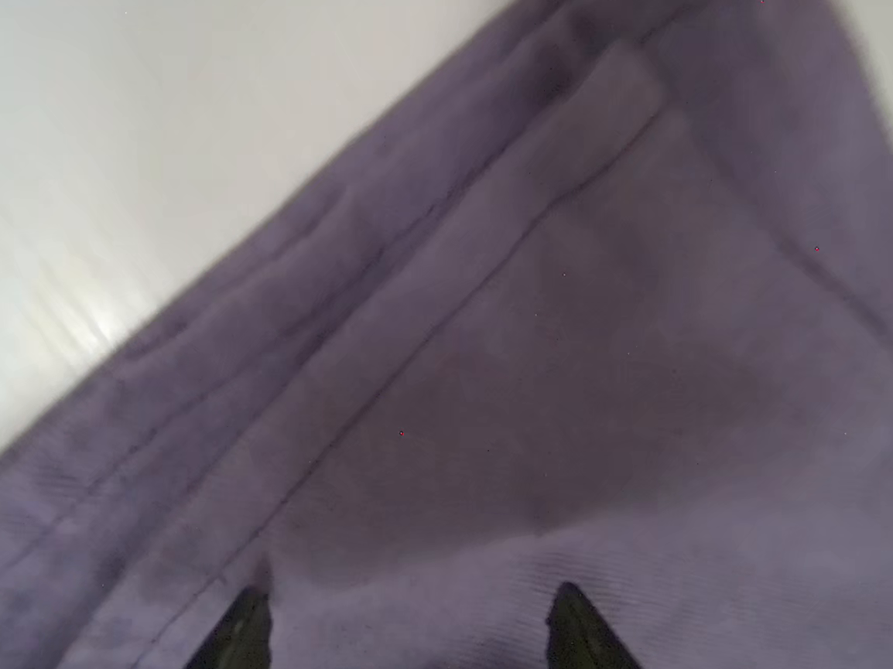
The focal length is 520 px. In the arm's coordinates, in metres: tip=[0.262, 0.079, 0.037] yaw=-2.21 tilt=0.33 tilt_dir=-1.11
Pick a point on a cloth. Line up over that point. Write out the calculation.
Cloth: at (631, 339)
Going straight down, the gripper lands at: (398, 561)
Gap right in the image ~ 0.048 m
Gap up in the image ~ 0.042 m
Image right, in the arm's axes = (cos(yaw), sin(yaw)) = (cos(-2.21), sin(-2.21)) = (-0.597, -0.803)
Image up, in the arm's axes = (-sin(yaw), cos(yaw)) = (0.803, -0.597)
Move = gap right * image right + gap up * image up = 0.048 * (-0.597, -0.803) + 0.042 * (0.803, -0.597) = (0.005, -0.064) m
New position = tip + move = (0.262, 0.079) + (0.005, -0.064) = (0.267, 0.015) m
Length of the move = sqrt(0.005**2 + (-0.064)**2) = 0.064 m
Lined up to begin with (within 0.02 m)? 0.064 >= 0.02, so no
